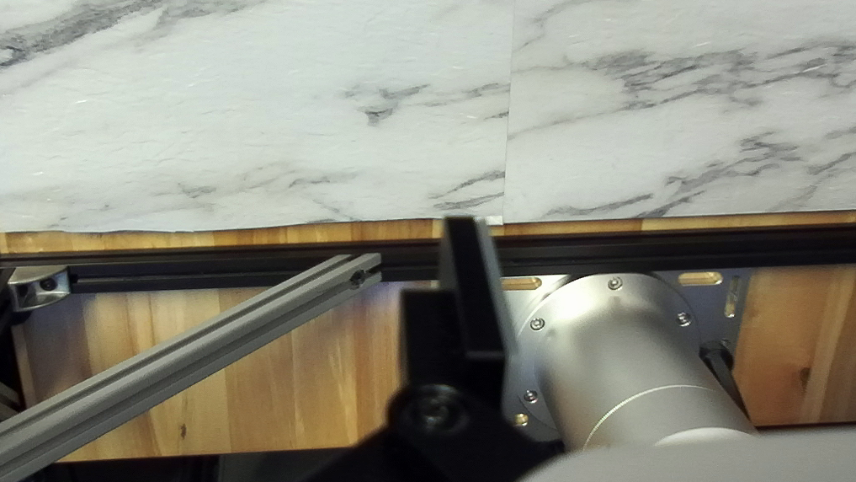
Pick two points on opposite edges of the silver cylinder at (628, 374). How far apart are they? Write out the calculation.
Physical size ≈ 9.0 cm
Edge pixels: (554, 416), (690, 341)
Apparent size = sqrt((690 - 554)^2 + (416 - 341)^2) = 155 px
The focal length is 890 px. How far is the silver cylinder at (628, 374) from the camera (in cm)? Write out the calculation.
Depth = focal length * physical size / apparent size = 890 * 9.0 / 155 = 51.7 cm
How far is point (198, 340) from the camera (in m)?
0.447
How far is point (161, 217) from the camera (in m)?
0.534
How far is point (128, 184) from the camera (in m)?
0.524
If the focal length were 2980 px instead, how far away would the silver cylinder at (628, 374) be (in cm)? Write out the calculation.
Depth = focal length * physical size / apparent size = 2980 * 9.0 / 155 = 173.0 cm
